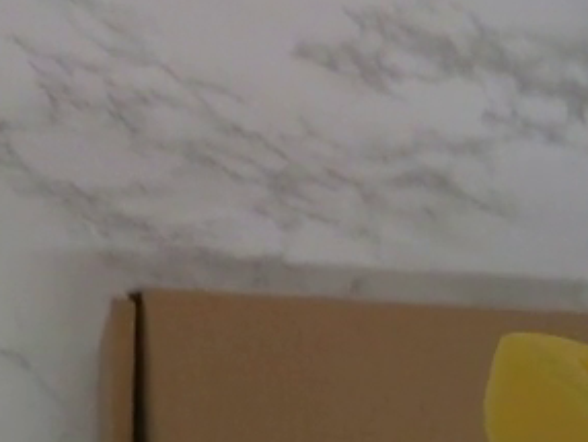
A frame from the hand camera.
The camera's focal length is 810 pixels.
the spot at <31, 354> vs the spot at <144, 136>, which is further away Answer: the spot at <144, 136>
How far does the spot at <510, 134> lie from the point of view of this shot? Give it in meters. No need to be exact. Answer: approximately 0.48 metres
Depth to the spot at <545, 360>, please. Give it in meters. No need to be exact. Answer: approximately 0.09 metres
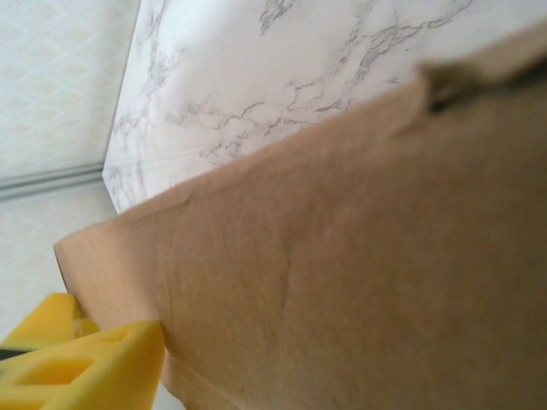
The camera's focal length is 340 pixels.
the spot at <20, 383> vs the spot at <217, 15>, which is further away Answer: the spot at <217, 15>
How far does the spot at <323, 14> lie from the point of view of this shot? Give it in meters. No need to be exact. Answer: approximately 0.20 metres
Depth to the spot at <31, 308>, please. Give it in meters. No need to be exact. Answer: approximately 0.59 metres
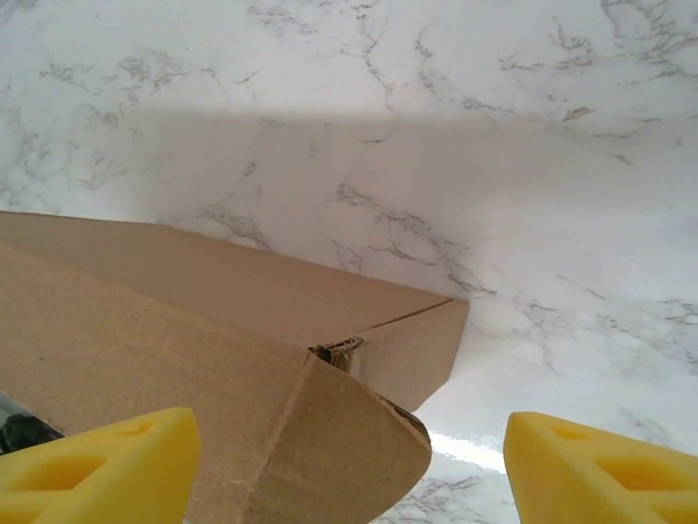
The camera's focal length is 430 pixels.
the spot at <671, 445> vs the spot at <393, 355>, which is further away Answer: the spot at <671, 445>
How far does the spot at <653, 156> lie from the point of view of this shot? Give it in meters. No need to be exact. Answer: approximately 0.21 metres
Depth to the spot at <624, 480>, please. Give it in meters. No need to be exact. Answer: approximately 0.07 metres
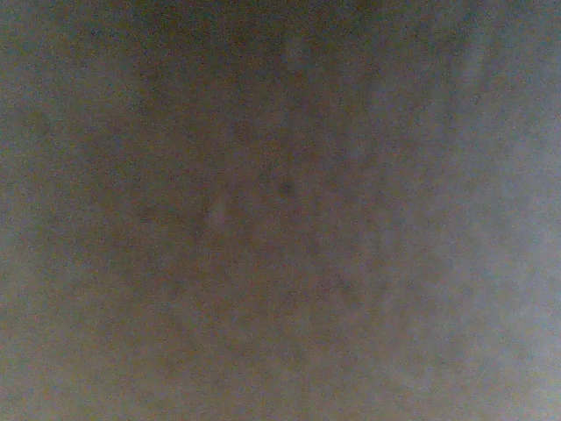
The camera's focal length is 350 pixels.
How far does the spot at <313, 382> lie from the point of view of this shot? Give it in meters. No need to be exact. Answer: approximately 0.03 metres
